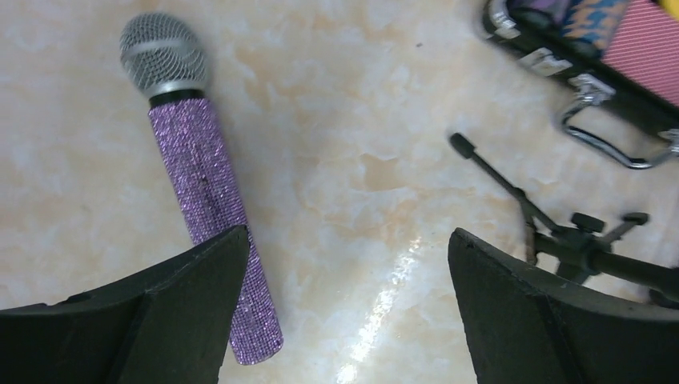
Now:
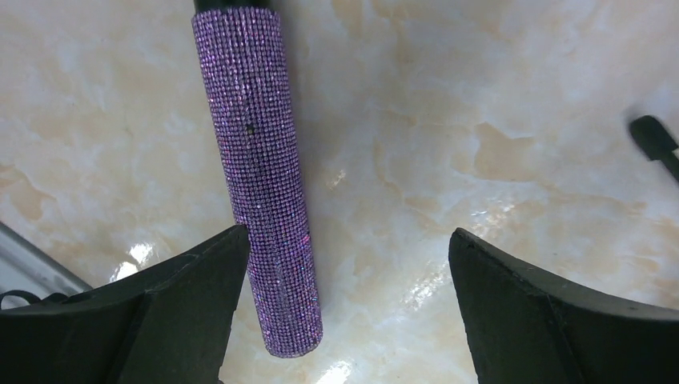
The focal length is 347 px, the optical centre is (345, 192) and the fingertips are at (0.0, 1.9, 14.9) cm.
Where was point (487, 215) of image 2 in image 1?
[382, 216]
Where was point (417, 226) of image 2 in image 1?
[337, 234]
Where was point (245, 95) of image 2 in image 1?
[198, 157]
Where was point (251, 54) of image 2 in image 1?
[199, 129]
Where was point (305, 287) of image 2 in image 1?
[262, 301]
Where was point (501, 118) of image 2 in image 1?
[374, 148]
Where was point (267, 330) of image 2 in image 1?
[236, 345]
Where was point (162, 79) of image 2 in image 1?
[115, 161]
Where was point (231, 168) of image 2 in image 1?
[191, 213]
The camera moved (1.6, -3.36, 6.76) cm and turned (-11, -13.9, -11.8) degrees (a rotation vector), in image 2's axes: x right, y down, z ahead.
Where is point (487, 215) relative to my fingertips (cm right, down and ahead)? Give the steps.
In image 1: (382, 216)
Lens distortion: small
With the camera's turn undone = (382, 216) rotated by (11, 13.9, 11.8) degrees = (472, 165)
Parallax in y = 165 - 215 = -50 px
Pixels from centre = 165 - 192 = -27 px
Depth = (focal length * move down - pixels from centre * move ahead) / parallax = (347 * (-3.36) - (-27) * 6.76) / (-50) = (-1165.92 - (-182.52)) / (-50) = -983.4 / (-50) = 19.7 cm
Right of the camera = (x - centre x) * depth / focal length = (487 - 345) * 19.7 / 347 = 8.1 cm
Down from the camera = (y - centre y) * depth / focal length = (215 - 192) * 19.7 / 347 = 1.3 cm
Offset = (right, down, depth) - fingertips = (8.1, 1.3, 19.7) - (0.0, 1.9, 14.9) = (8.1, -0.6, 4.8) cm
If I closed now, would that point be between the fingertips? no
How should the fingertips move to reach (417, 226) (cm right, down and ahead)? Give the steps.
In image 1: (337, 234)
Lens distortion: small
With the camera's turn undone = (337, 234) rotated by (11, 13.9, 11.8) degrees = (420, 174)
Parallax in y = 174 - 226 = -52 px
Pixels from centre = 174 - 192 = -18 px
Depth = (focal length * move down - pixels from centre * move ahead) / parallax = (347 * (-3.36) - (-18) * 6.76) / (-52) = (-1165.92 - (-121.68)) / (-52) = -1044.24 / (-52) = 20.1 cm
Right of the camera = (x - centre x) * depth / focal length = (417 - 345) * 20.1 / 347 = 4.2 cm
Down from the camera = (y - centre y) * depth / focal length = (226 - 192) * 20.1 / 347 = 2.0 cm
Offset = (right, down, depth) - fingertips = (4.2, 2.0, 20.1) - (0.0, 1.9, 14.9) = (4.2, 0.1, 5.2) cm
If I closed now, would that point be between the fingertips? no
